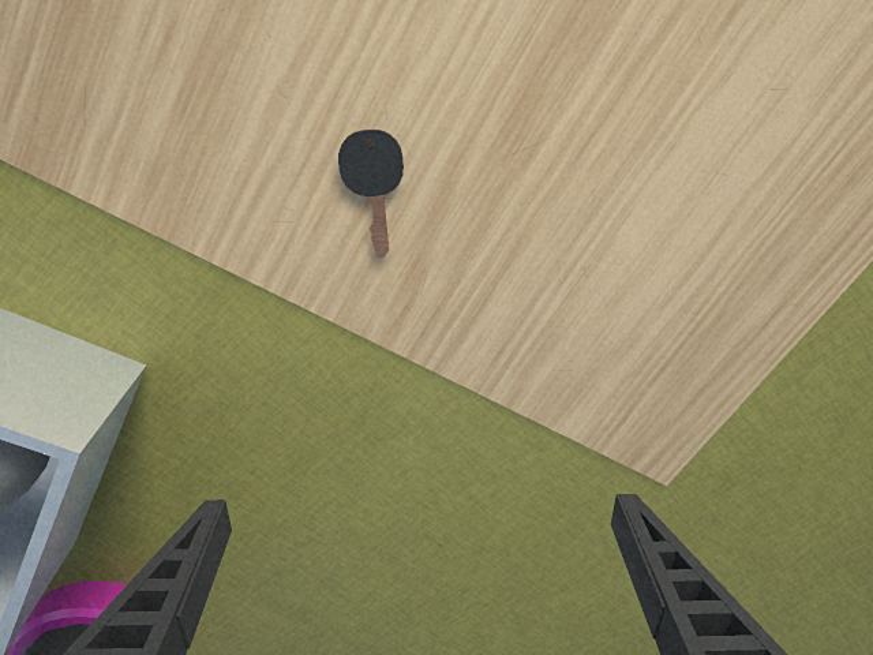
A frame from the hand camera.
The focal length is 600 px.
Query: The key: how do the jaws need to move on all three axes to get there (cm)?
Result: left: 1.9 centimeters, up: 3.9 centimeters, forward: 14.9 centimeters
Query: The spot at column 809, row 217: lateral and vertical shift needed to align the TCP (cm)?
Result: right: 17.8 centimeters, up: 1.6 centimeters
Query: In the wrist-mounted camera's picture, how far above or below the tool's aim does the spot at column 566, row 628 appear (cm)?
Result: down: 24.8 centimeters
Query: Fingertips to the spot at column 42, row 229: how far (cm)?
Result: ~21.6 centimeters
